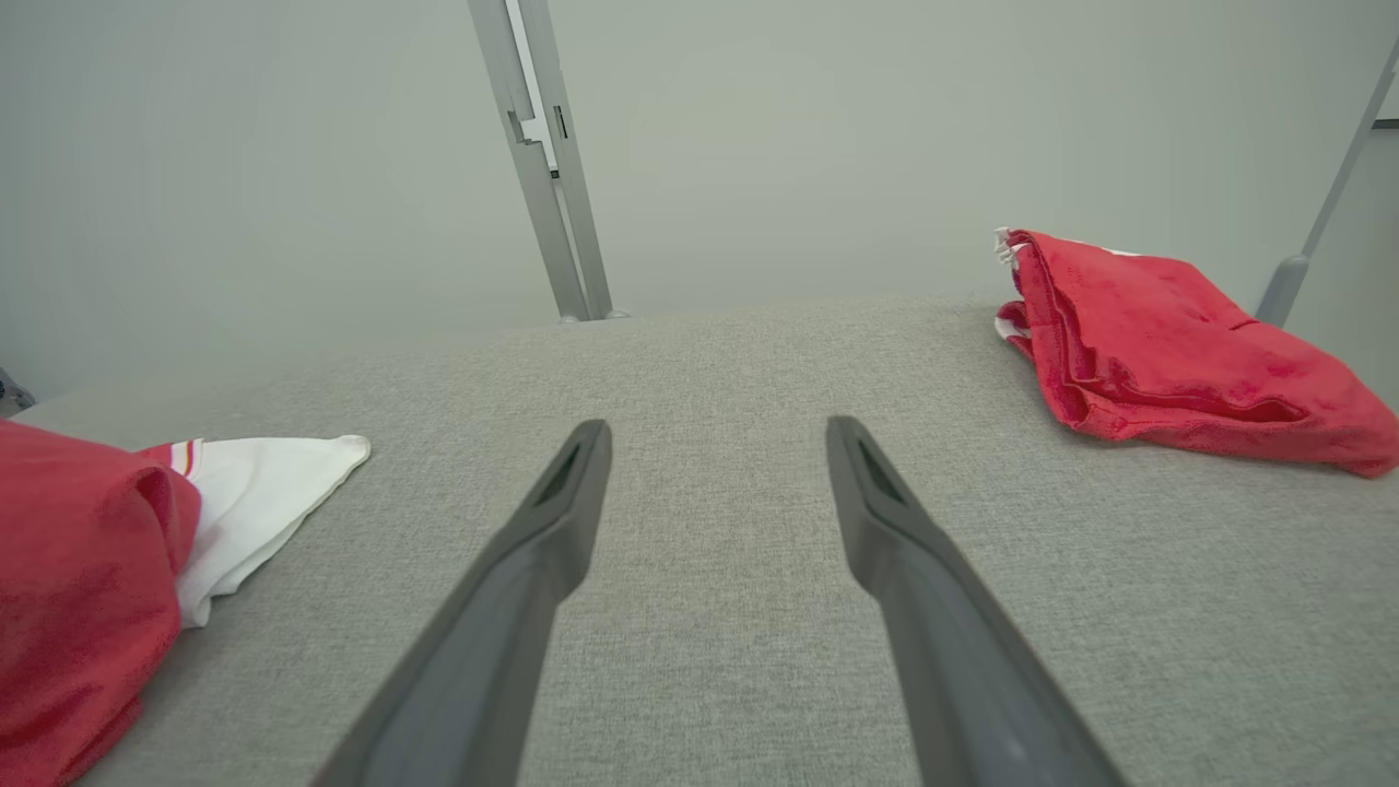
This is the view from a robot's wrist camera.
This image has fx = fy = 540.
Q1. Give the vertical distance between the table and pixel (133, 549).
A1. ~4.8 cm

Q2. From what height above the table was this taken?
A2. ~18.8 cm

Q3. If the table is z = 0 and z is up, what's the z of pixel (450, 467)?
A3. ~0.0 cm

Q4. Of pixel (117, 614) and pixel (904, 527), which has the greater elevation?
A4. pixel (904, 527)

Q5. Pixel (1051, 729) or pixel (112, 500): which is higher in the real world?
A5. pixel (1051, 729)

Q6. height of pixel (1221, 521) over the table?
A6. ~0.0 cm

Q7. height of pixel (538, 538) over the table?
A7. ~12.8 cm

